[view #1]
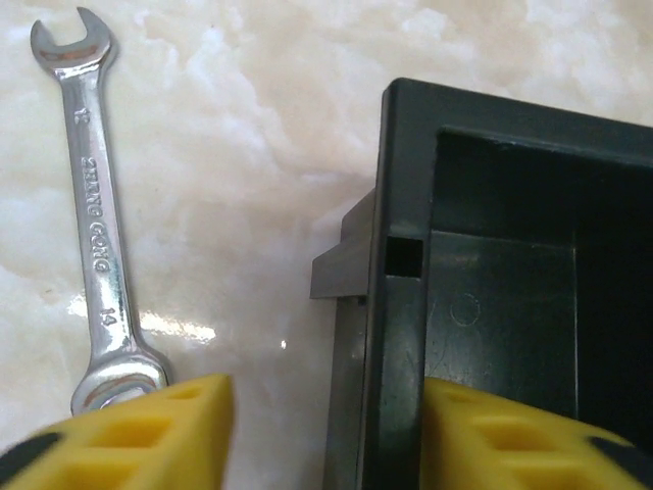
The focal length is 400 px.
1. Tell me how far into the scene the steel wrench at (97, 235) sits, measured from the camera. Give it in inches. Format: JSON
{"value_in": 5.3}
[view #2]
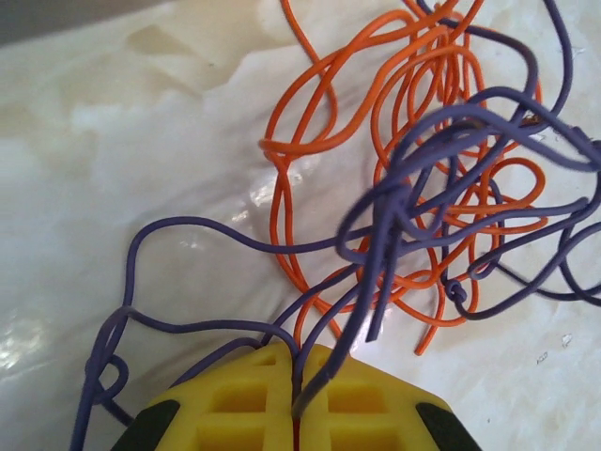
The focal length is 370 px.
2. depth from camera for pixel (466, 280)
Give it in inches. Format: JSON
{"value_in": 4.9}
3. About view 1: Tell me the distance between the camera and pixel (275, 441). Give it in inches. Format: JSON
{"value_in": 5.4}
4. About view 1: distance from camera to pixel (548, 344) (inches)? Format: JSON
{"value_in": 6.2}
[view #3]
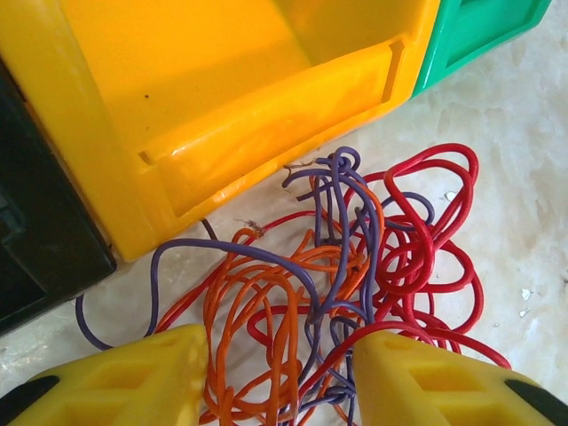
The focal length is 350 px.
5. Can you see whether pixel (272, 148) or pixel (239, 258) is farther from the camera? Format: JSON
{"value": "pixel (239, 258)"}
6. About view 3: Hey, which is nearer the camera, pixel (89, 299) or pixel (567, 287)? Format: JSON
{"value": "pixel (89, 299)"}
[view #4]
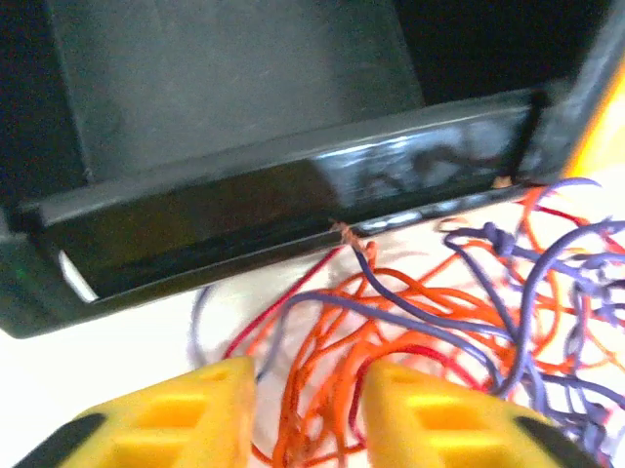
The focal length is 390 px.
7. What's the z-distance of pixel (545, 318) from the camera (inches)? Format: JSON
{"value_in": 4.5}
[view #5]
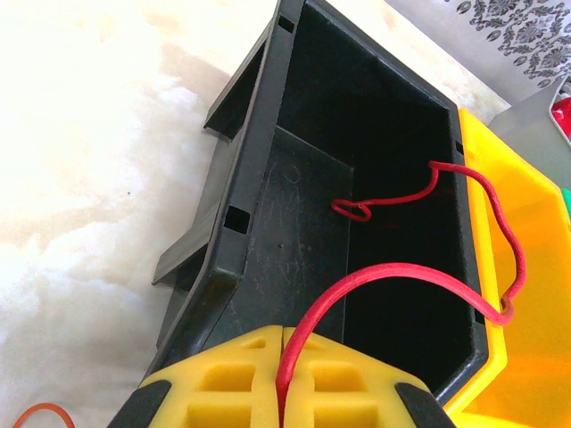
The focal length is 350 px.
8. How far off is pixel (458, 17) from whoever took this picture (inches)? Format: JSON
{"value_in": 16.0}
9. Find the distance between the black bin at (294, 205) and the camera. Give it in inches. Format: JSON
{"value_in": 8.3}
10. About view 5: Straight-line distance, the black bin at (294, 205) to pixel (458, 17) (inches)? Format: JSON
{"value_in": 14.1}
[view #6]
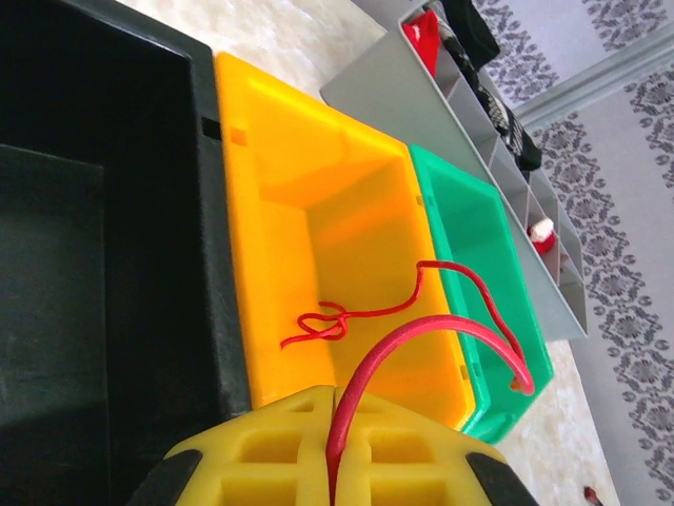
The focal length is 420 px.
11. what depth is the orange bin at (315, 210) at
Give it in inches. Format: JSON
{"value_in": 10.4}
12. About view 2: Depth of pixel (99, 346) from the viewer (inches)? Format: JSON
{"value_in": 3.1}
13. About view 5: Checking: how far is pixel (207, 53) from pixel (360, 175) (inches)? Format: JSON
{"value_in": 5.0}
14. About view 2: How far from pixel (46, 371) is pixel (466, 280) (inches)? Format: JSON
{"value_in": 4.7}
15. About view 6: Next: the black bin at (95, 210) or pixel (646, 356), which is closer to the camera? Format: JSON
{"value": "black bin at (95, 210)"}
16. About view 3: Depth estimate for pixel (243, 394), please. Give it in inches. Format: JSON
{"value_in": 4.6}
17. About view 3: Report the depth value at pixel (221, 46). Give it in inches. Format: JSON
{"value_in": 5.4}
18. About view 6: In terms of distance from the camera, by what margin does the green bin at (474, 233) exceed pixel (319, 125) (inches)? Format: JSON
{"value_in": 5.1}
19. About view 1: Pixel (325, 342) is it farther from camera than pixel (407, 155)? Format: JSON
{"value": true}
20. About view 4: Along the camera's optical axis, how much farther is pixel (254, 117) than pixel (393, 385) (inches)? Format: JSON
{"value_in": 1.3}
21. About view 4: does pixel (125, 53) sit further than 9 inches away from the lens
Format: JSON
{"value": false}
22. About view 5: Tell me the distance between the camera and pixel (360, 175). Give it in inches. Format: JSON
{"value_in": 9.5}
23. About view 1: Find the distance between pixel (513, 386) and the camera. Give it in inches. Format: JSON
{"value_in": 6.0}
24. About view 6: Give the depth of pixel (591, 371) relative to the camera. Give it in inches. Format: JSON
{"value_in": 23.1}
